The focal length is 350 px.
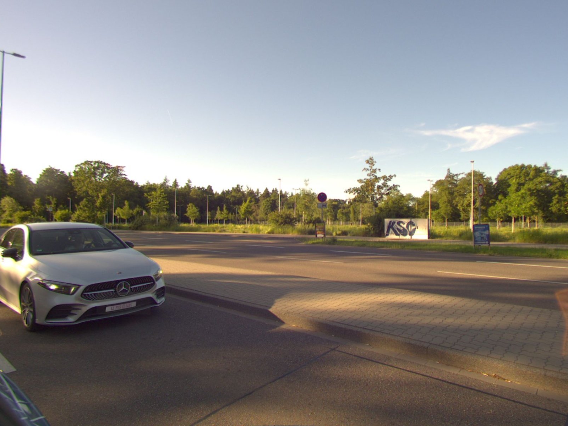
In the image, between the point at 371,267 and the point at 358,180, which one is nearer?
the point at 371,267

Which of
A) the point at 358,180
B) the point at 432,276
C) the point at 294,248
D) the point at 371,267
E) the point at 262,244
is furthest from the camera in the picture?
the point at 358,180

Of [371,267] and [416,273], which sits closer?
[416,273]

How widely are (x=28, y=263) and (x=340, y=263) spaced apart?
28.0 ft

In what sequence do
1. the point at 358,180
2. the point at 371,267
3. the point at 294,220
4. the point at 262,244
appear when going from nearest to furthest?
the point at 371,267, the point at 262,244, the point at 358,180, the point at 294,220

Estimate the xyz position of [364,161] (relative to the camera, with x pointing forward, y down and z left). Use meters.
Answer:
(28.63, -4.08, -6.57)

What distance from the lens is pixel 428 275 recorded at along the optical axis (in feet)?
29.0

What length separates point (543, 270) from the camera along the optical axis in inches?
374

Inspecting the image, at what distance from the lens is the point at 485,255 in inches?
567

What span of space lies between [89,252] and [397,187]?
85.5 feet

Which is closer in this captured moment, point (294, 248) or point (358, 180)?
point (294, 248)

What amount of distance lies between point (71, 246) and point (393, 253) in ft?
39.5

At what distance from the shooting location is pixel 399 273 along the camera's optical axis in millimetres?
9165

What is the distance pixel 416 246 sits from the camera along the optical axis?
1818 centimetres

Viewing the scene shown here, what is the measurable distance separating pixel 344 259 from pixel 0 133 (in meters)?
24.1

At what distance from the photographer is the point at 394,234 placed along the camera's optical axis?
25.8m

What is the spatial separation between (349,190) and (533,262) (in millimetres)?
18018

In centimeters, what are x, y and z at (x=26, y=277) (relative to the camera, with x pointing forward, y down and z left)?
(495, 86, 355)

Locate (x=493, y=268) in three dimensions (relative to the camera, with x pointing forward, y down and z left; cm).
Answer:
(993, 153, -594)

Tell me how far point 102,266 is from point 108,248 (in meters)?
0.96

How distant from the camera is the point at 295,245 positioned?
20.5 m

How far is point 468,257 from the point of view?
13.2 metres

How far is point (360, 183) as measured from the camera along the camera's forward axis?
95.5 ft
